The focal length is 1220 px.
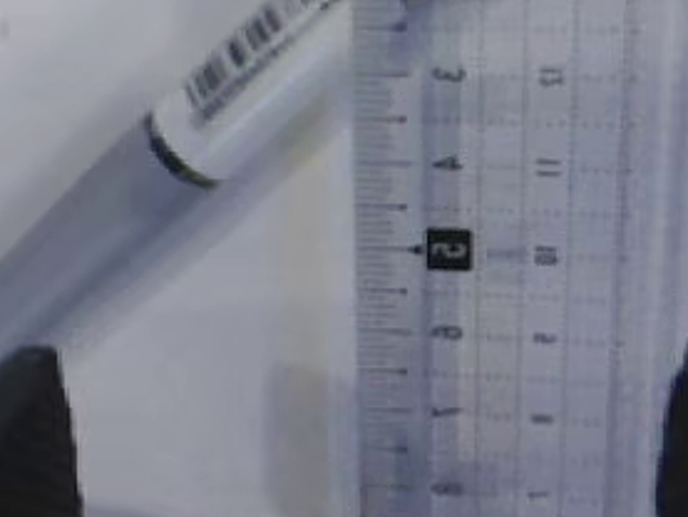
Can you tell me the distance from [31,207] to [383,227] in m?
0.046

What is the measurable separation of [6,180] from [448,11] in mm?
60

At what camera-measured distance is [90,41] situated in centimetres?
14.3

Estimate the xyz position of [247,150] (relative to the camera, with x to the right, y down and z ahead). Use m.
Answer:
(-0.011, -0.012, 0.136)

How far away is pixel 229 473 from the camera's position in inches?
6.49

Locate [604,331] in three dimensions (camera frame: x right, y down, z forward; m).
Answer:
(0.030, 0.008, 0.142)

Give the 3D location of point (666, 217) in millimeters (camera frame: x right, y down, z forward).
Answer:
(38, -5, 142)

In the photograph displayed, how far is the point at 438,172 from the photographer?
13.6cm

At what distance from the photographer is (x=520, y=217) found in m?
0.137

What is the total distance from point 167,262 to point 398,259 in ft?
0.103

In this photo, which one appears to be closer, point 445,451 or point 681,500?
point 681,500

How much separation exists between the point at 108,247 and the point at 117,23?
0.026 m

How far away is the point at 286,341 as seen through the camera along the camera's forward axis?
156 mm

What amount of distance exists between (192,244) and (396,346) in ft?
0.094

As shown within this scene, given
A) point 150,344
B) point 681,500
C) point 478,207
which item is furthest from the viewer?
point 150,344

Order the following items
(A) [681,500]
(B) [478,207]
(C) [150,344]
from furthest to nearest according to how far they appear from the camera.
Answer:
(C) [150,344], (B) [478,207], (A) [681,500]

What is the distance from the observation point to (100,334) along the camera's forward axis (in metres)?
0.159

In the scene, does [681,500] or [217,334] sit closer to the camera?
[681,500]

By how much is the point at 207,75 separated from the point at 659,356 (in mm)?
64

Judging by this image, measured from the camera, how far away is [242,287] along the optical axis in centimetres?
15.4

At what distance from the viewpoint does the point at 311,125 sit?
14.3 centimetres

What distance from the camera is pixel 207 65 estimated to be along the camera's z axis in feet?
0.442
